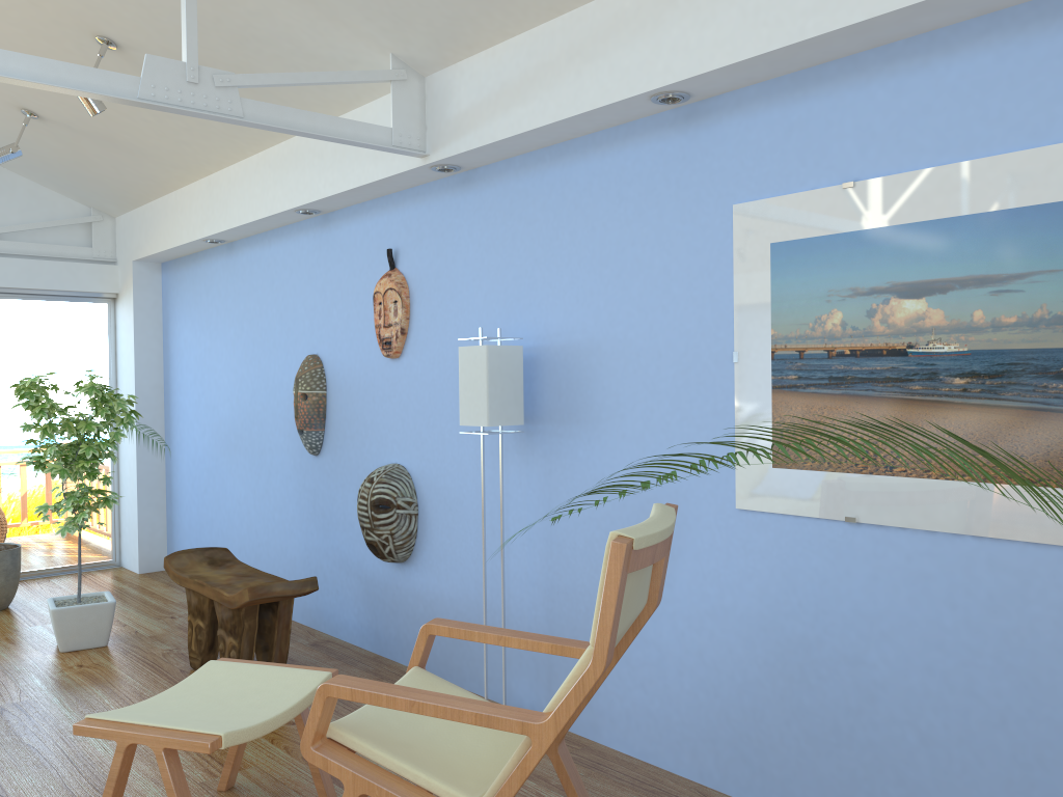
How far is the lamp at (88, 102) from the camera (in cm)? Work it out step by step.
Edges: (104, 36), (89, 115)
Physical span ~ 36.2 cm
Apparent span = sqrt((104 - 89)**2 + (115 - 36)**2) = 80 px
Focal length ~ 920 px
Distance from the camera = focal length * physical span / apparent span = 920 * 36.2 / 80 = 416.3 cm
